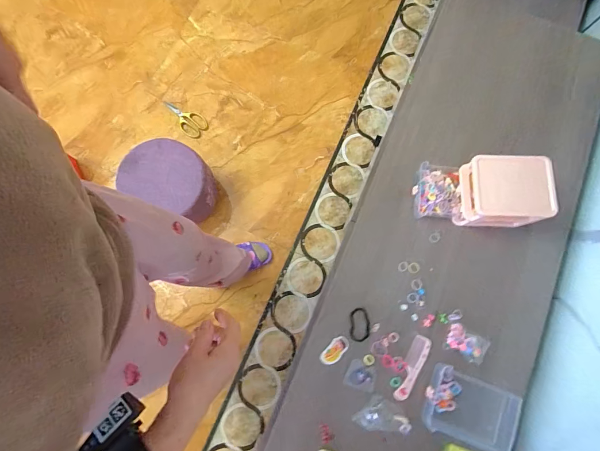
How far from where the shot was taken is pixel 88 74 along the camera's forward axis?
1.319 meters

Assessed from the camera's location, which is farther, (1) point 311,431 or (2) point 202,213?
(2) point 202,213

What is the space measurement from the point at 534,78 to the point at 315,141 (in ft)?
2.323

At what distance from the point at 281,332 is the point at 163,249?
0.617m

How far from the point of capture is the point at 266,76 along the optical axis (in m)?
1.337

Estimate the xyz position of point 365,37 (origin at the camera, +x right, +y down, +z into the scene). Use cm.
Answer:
(28.6, -81.7, 139.3)

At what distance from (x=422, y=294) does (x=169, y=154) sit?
2.718ft

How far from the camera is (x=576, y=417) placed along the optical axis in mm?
635

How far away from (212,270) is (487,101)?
35.17 inches

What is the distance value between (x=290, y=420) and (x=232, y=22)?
1.475 m

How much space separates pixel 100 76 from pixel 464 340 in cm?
158.5

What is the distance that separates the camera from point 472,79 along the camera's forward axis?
861 mm

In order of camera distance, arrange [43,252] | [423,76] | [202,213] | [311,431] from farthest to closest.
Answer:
[202,213] → [423,76] → [311,431] → [43,252]

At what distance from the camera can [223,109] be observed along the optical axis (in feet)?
4.191

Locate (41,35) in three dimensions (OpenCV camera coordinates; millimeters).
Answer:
(-1042, -766, 1294)

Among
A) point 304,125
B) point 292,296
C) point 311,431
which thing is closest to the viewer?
point 311,431

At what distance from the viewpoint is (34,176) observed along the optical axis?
20.1 centimetres

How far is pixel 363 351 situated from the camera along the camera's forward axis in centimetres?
68.3

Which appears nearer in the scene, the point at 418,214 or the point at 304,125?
the point at 418,214

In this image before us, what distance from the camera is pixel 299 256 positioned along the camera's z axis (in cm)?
118.6

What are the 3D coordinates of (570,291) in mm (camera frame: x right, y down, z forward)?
(613, 150, 727)

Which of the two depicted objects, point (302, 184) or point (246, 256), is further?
point (302, 184)

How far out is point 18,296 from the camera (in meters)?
0.182
